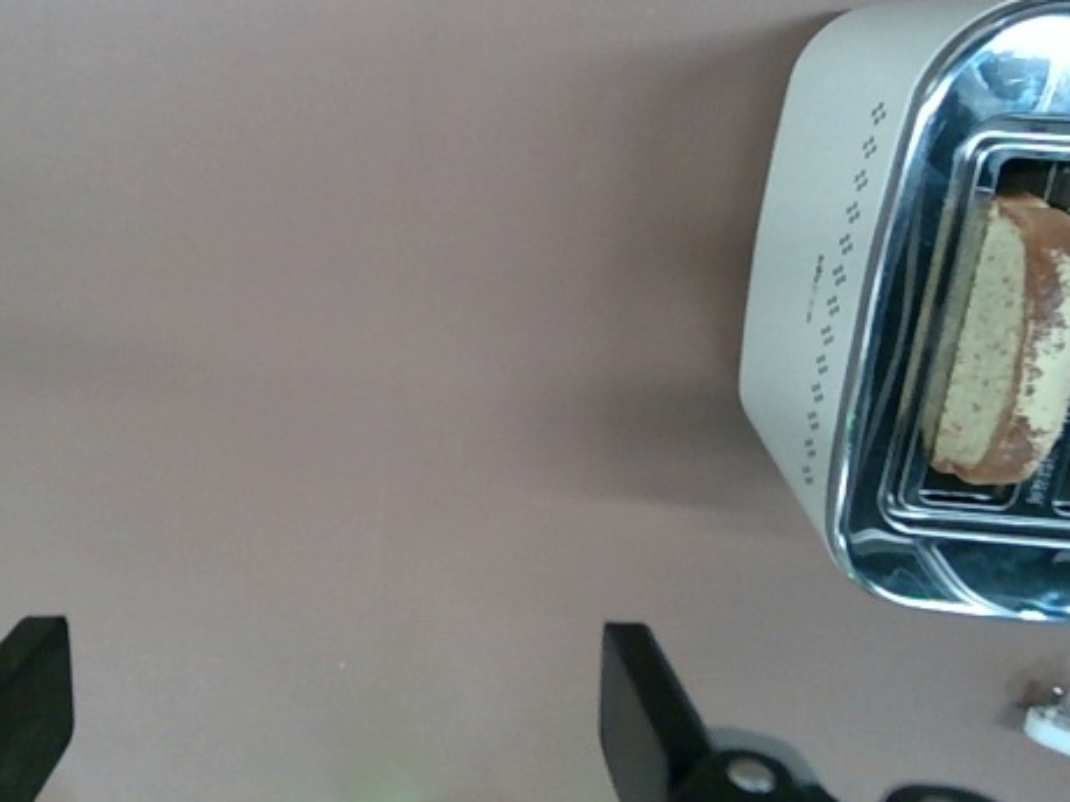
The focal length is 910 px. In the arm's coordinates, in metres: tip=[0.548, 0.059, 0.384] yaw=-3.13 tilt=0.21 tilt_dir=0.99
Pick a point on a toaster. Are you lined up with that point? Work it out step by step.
Toaster: at (928, 106)
Where the gripper would land: (454, 230)
Error right in the image ≈ 0.179 m
Error up in the image ≈ 0.082 m
Image right, in the arm's axes = (cos(yaw), sin(yaw)) = (cos(-3.13), sin(-3.13)) = (-1.000, -0.012)
Image up, in the arm's axes = (-sin(yaw), cos(yaw)) = (0.012, -1.000)
Move = error right × image right + error up × image up = 0.179 × (-1.000, -0.012) + 0.082 × (0.012, -1.000) = (-0.178, -0.084) m
New position = tip + move = (0.548, 0.059) + (-0.178, -0.084) = (0.370, -0.025) m
Distance to move = √((-0.178)² + (-0.084)²) = 0.197 m
Lined up (within 0.02 m)? 0.197 ≥ 0.02, so no
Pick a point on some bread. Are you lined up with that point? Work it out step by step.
Bread: at (1012, 339)
Where the gripper would land: (454, 230)
Error right in the image ≈ 0.205 m
Error up in the image ≈ 0.005 m (as if seen from straight overhead; perspective puts the point's pixel below the landing spot)
Image right, in the arm's axes = (cos(yaw), sin(yaw)) = (cos(-3.13), sin(-3.13)) = (-1.000, -0.012)
Image up, in the arm's axes = (-sin(yaw), cos(yaw)) = (0.012, -1.000)
Move = error right × image right + error up × image up = 0.205 × (-1.000, -0.012) + 0.005 × (0.012, -1.000) = (-0.205, -0.007) m
New position = tip + move = (0.548, 0.059) + (-0.205, -0.007) = (0.343, 0.052) m
Distance to move = √((-0.205)² + (-0.007)²) = 0.205 m
Lined up (within 0.02 m)? 0.205 ≥ 0.02, so no
